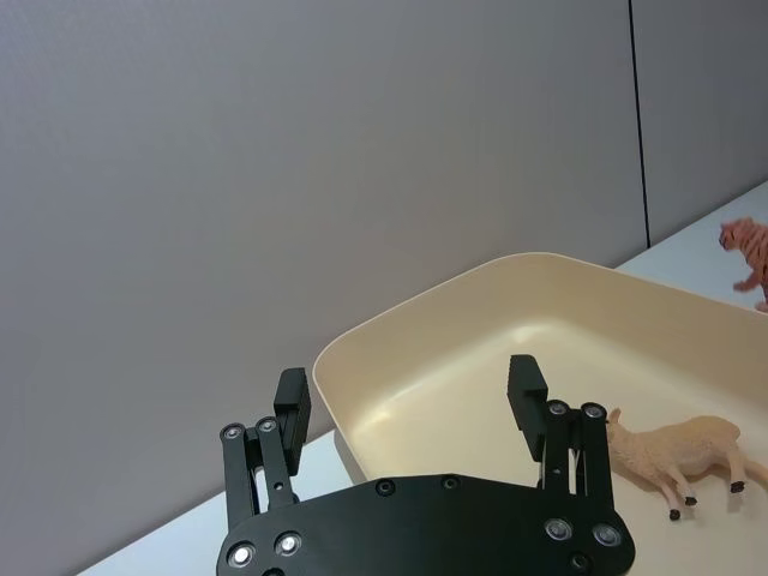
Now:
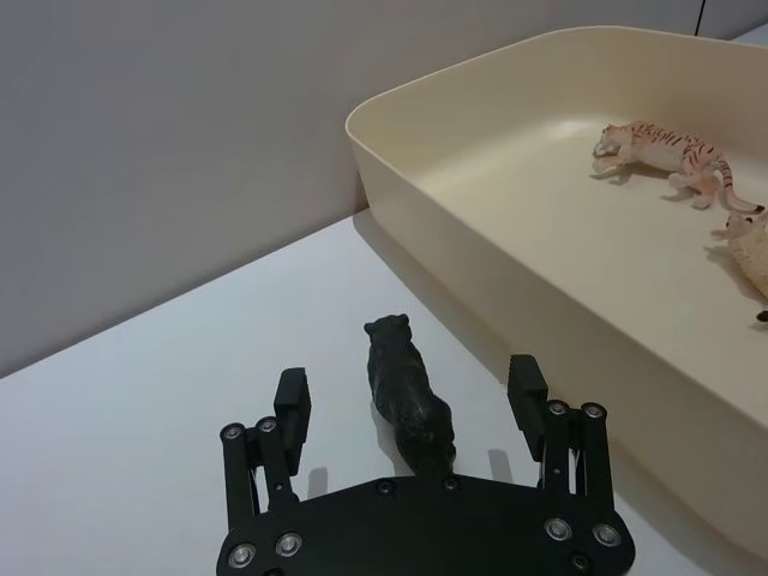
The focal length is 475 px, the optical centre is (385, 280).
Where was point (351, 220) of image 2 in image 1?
[332, 434]
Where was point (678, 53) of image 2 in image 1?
[594, 278]
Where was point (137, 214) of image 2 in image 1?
[143, 453]
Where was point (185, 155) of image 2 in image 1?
[182, 403]
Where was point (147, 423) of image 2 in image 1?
out of view
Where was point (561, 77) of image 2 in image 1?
[510, 291]
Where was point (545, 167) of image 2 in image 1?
[500, 375]
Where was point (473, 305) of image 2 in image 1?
hidden
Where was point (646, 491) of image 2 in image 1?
out of view
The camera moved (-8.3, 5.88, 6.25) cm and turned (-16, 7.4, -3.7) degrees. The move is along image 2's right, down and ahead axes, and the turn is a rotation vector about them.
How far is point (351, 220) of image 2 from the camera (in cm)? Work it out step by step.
In image 1: (332, 434)
Lens distortion: small
With the camera's turn undone = (332, 434) rotated by (16, -7.4, 3.7) degrees = (267, 293)
Shift in x = 267 - 351 = -84 px
Pixels from centre = 267 - 385 = -118 px
Depth = (focal length * move right - pixels from centre * move ahead) / shift = (475 * (-8.3) - (-118) * 6.25) / (-84) = (-3942.5 - (-737.5)) / (-84) = -3205 / (-84) = 38.2 cm
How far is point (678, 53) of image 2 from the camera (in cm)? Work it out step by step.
In image 1: (594, 278)
Lens distortion: small
With the camera's turn undone = (594, 278) rotated by (16, -7.4, 3.7) degrees = (534, 157)
Shift in x = 534 - 678 = -144 px
Pixels from centre = 534 - 385 = 149 px
Depth = (focal length * move right - pixels from centre * move ahead) / shift = (475 * (-8.3) - 149 * 6.25) / (-144) = (-3942.5 - 931.25) / (-144) = -4873.75 / (-144) = 33.8 cm
